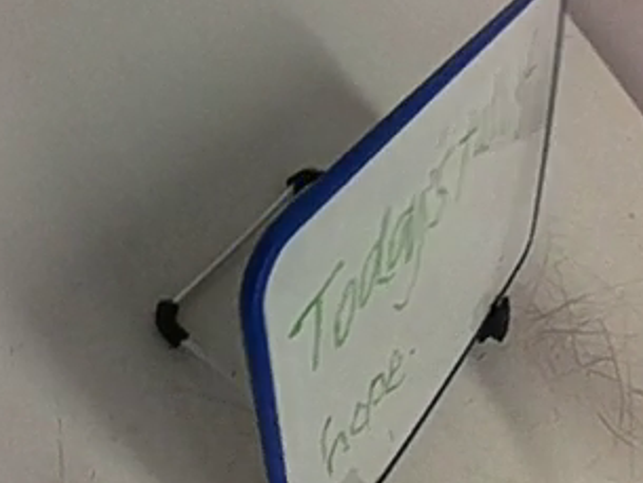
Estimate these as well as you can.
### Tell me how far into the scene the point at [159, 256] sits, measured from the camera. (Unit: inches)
15.6

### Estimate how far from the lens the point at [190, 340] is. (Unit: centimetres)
37.9

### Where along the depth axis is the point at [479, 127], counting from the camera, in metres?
0.314

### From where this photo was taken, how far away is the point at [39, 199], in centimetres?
37.7

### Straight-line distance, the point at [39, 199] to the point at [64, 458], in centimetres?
14.5

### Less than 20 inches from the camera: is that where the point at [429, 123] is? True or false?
true

